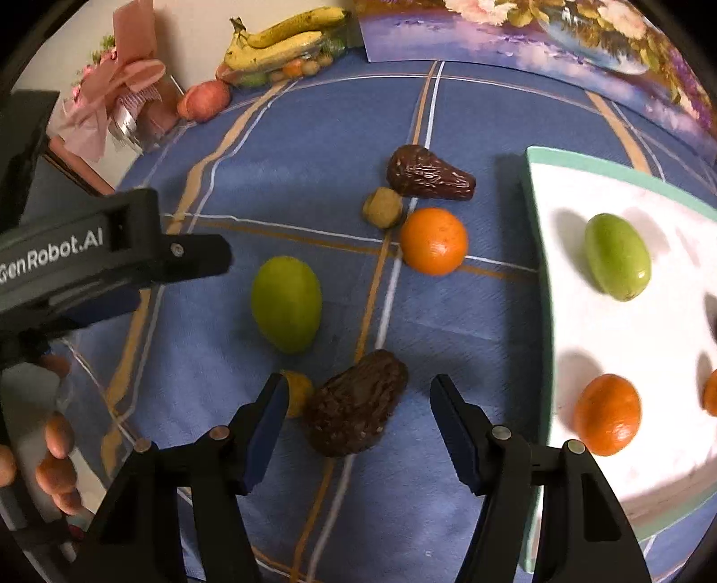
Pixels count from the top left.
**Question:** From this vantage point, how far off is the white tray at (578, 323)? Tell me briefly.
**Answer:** The white tray at (578, 323) sits about 110 millimeters away.

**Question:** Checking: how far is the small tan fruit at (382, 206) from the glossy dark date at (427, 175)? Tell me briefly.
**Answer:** I'd say 32 millimeters.

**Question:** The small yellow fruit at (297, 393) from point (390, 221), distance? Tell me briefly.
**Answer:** Approximately 103 millimeters.

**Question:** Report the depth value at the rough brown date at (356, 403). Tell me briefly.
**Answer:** I'd estimate 109 millimeters.

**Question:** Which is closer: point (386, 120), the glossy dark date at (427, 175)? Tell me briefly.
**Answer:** The glossy dark date at (427, 175).

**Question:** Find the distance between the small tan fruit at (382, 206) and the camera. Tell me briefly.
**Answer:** I'd estimate 145 millimeters.

